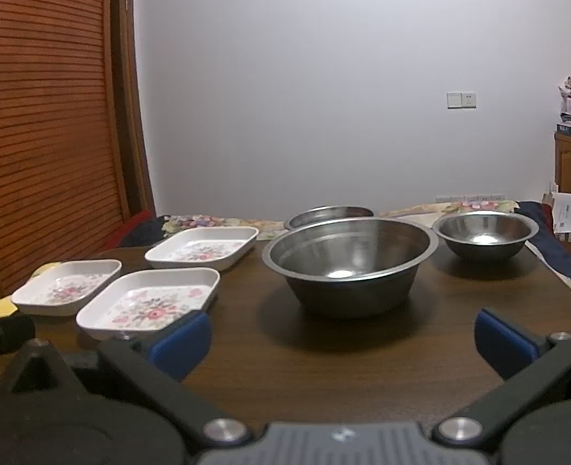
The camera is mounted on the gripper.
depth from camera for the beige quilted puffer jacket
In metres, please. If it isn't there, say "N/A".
N/A
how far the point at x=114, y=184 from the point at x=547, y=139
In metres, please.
Approximately 2.31 m.
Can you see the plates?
Yep.
